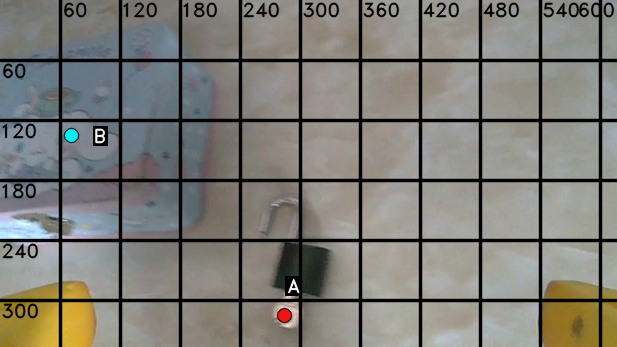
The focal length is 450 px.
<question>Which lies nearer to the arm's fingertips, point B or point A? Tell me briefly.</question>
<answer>point A</answer>
